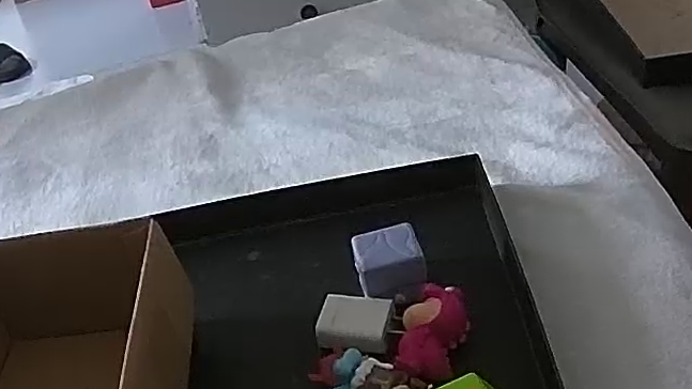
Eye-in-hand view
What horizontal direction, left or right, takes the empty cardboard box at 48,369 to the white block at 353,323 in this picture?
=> Right.
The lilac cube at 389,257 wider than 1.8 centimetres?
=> Yep.
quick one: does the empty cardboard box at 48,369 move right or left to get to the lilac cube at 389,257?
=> Right.
